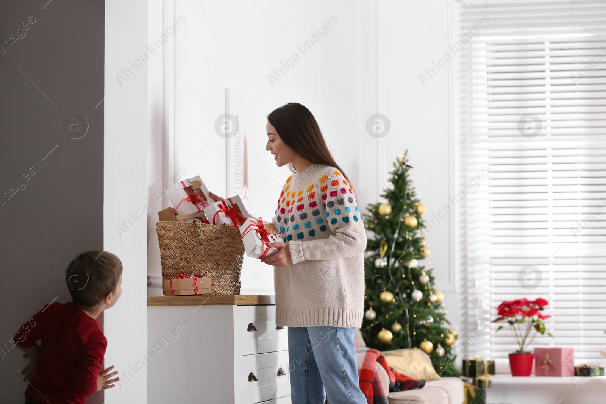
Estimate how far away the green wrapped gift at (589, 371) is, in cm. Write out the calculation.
Edges: (574, 370), (604, 370)
Real size ≈ 23.7 cm
Size in pixels = 604 - 574 = 30 px
Focal length ≈ 540 px
Distance from the camera = focal length × real size / size in pixels = 540 × 23.7 / 30 = 426.6 cm
